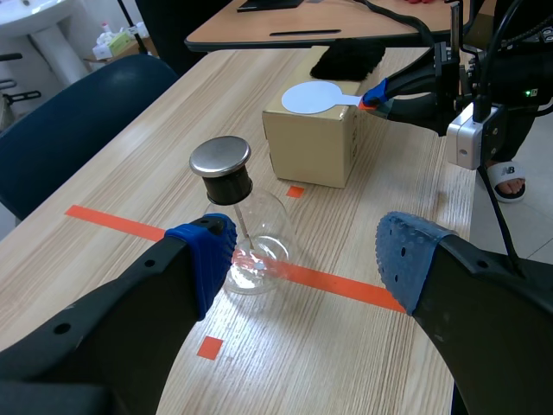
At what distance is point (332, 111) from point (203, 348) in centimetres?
27.6

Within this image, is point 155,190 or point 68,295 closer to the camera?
point 68,295

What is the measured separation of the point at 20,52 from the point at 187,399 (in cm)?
247.7

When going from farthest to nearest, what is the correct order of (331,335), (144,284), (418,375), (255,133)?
1. (255,133)
2. (331,335)
3. (418,375)
4. (144,284)

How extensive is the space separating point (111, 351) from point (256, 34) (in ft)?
2.956

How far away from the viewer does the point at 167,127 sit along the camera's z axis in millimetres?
618

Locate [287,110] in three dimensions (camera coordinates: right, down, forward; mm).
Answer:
(9, -118, 383)

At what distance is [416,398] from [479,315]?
0.737 ft

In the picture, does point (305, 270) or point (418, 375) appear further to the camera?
point (305, 270)

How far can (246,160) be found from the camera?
0.861ft

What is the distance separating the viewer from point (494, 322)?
80mm

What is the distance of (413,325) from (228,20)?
0.950 m

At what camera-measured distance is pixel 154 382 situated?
93 millimetres

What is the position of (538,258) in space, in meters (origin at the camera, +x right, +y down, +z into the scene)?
(0.842, 0.141, 1.090)

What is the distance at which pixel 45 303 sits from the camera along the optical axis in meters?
0.399

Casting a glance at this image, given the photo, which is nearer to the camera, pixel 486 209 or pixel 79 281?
pixel 79 281

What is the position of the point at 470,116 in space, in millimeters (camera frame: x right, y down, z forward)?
(158, -81, 278)

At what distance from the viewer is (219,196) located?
0.924ft

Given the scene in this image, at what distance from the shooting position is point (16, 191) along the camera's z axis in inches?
21.16

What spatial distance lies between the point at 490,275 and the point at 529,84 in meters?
0.289

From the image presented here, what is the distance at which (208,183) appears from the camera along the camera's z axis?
0.274m

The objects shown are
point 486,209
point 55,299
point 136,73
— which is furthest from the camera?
point 486,209

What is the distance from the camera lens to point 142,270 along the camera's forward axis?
0.091 meters
